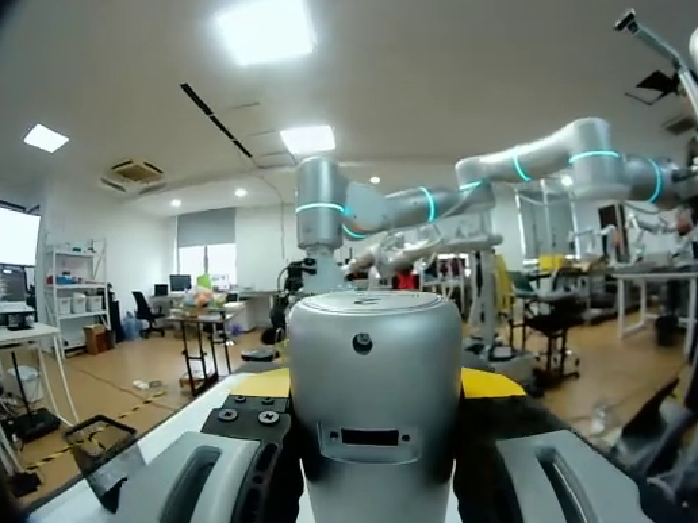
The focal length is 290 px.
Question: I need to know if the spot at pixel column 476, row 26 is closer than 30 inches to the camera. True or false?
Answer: false

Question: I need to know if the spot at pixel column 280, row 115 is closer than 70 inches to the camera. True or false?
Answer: false

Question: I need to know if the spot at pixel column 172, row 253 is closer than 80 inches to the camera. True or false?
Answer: false

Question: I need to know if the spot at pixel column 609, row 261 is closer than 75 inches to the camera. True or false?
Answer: false

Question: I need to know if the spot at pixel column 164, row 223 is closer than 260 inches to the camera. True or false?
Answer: true

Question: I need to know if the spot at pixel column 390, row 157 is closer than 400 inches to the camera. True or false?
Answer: true

